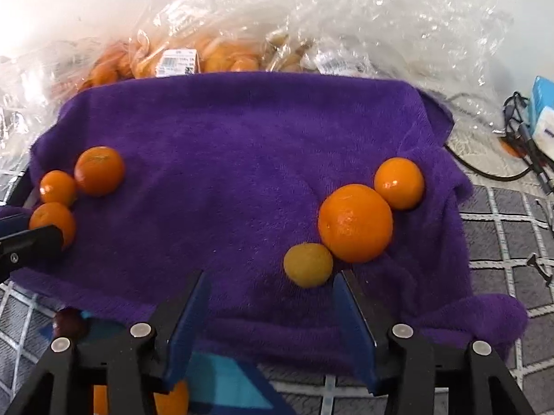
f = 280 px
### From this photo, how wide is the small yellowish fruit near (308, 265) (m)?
0.026 meters

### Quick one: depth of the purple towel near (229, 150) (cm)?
21.5 centimeters

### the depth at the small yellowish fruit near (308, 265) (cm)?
13.9 centimeters

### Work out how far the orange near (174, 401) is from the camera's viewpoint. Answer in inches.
4.1 inches

